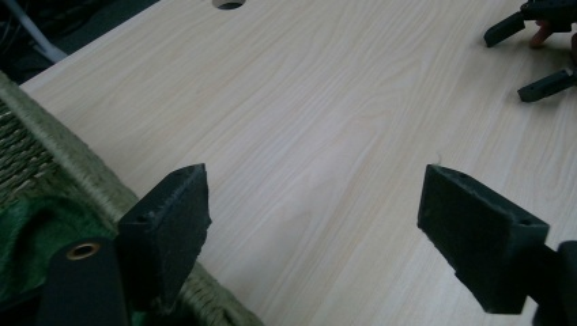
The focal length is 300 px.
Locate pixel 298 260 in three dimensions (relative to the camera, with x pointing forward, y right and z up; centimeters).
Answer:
(24.0, 0.8, -7.9)

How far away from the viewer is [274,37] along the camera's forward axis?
0.39m

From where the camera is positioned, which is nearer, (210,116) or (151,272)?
(151,272)

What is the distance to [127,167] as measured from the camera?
0.29 meters

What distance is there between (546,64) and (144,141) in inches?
18.46

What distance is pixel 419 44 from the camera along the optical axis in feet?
1.23

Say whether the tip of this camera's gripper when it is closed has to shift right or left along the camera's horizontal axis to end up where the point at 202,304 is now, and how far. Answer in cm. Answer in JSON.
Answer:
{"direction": "left", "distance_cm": 4.5}

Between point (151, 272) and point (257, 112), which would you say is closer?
point (151, 272)

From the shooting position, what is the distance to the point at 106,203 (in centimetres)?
13.7

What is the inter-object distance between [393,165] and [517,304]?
22.2 cm

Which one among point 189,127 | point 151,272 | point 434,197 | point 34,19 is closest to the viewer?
point 151,272

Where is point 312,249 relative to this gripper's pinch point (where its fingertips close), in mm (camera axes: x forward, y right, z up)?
(130, 10, -64)

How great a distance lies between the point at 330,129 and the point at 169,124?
0.559ft

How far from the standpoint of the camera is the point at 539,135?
0.981ft

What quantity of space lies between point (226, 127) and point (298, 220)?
5.00 inches

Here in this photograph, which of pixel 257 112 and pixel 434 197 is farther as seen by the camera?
pixel 257 112

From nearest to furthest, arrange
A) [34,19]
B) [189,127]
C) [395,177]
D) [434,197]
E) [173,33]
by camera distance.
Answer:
1. [434,197]
2. [395,177]
3. [189,127]
4. [173,33]
5. [34,19]

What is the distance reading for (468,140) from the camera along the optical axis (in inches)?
11.69

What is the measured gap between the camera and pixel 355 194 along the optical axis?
0.880ft

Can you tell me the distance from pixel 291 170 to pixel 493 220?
0.22m

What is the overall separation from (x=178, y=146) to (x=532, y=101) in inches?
14.88

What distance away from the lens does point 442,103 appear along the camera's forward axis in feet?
1.06

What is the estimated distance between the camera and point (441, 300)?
8.77 inches

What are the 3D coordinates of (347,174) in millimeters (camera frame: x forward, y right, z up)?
(279, 56, -11)

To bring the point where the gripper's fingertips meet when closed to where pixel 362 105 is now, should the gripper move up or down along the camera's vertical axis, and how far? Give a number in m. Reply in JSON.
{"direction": "up", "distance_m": 0.071}

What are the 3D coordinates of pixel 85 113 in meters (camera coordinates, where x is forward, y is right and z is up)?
(0.326, -0.226, 0.055)

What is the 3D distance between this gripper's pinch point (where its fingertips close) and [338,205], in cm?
15.6
